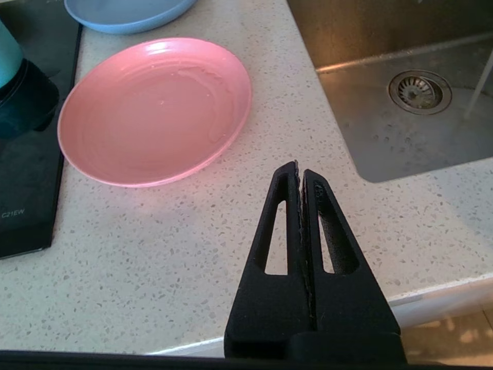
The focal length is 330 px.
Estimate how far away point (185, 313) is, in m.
0.262
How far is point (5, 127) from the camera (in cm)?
37.3
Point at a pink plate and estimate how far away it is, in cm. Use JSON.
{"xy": [155, 110], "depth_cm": 36.4}
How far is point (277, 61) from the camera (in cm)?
39.5
